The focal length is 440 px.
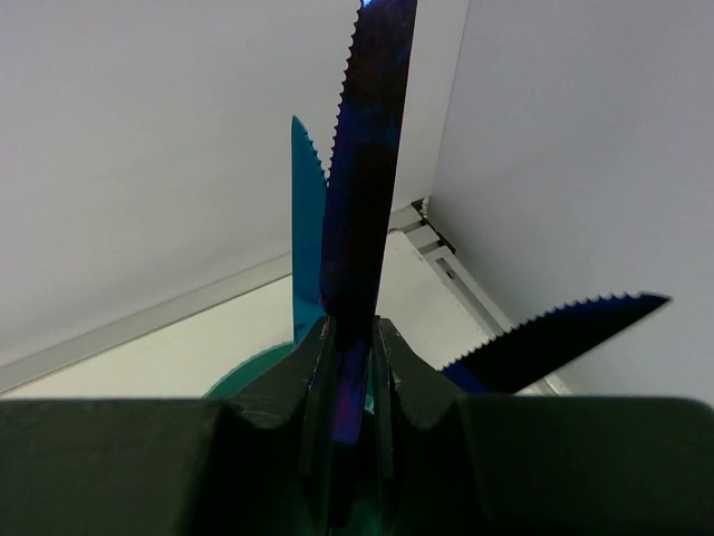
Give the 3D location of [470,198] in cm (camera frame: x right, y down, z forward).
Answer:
(10.3, -6.0, 38.6)

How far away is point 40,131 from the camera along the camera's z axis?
8.95 inches

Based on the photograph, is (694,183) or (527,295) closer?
(694,183)

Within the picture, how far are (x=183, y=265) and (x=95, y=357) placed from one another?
0.09 m

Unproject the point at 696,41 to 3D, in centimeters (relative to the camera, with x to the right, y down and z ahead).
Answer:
(15.3, -10.0, 19.4)

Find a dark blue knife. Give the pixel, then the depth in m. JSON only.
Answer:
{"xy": [363, 168], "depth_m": 0.117}

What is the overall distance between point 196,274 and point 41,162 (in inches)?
5.65

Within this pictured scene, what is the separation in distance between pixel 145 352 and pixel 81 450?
1.062 ft

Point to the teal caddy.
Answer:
(248, 379)

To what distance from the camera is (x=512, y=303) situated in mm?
379

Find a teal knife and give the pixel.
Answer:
[307, 223]

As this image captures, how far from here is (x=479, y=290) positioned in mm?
388

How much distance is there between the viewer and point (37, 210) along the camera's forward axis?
25.6 cm

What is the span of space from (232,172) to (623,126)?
9.53 inches

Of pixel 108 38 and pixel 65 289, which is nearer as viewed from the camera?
pixel 108 38

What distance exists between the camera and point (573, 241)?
29.9cm

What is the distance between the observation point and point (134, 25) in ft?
0.70

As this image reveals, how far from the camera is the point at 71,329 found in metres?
0.33

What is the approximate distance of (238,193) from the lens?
1.058 feet
